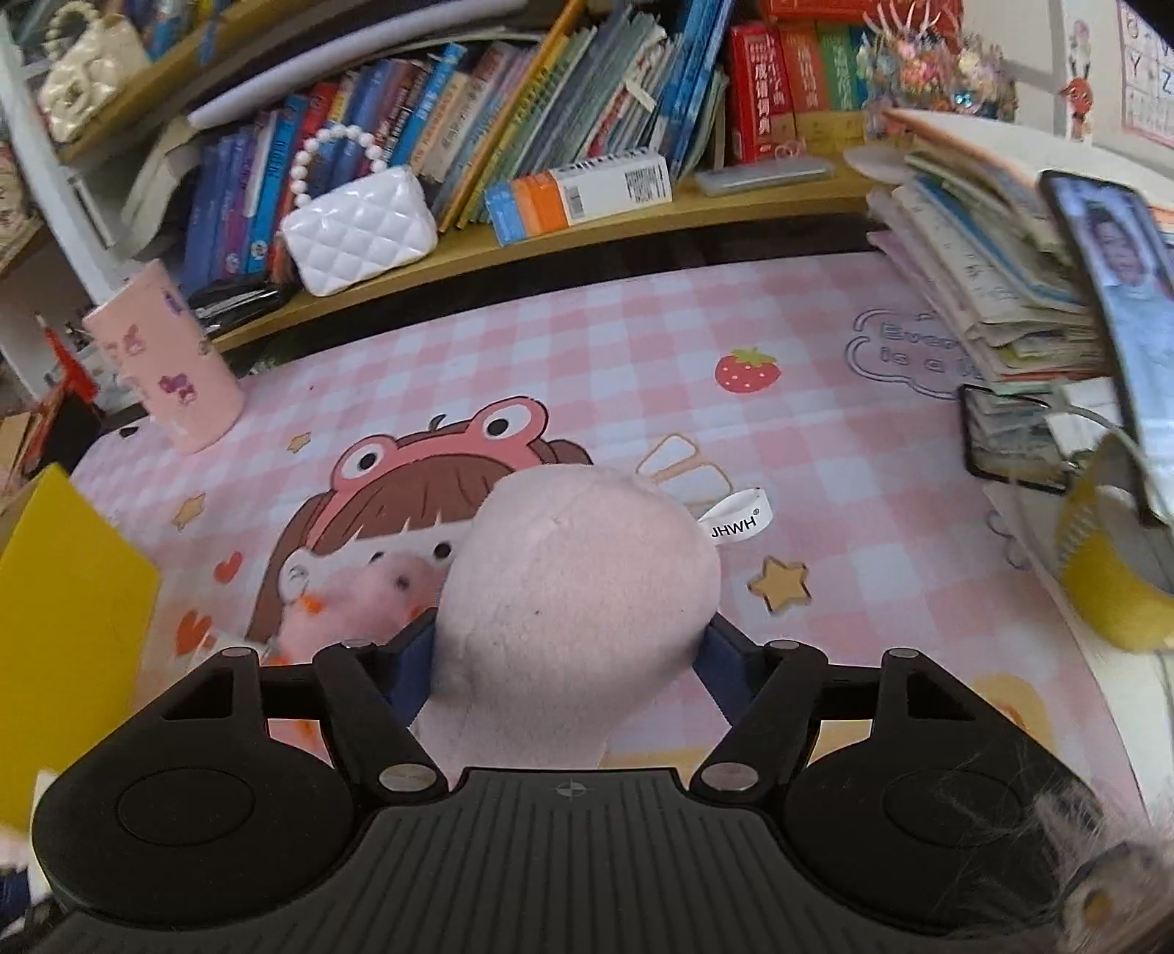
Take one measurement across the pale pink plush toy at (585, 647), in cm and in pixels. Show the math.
True size ≈ 5.5 cm
Endpoints: (446, 579), (665, 686)
Size in the image = √((665 - 446)² + (686 - 579)²) = 244 px
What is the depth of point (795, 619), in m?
0.191
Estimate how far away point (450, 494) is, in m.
0.282
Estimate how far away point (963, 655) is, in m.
0.159
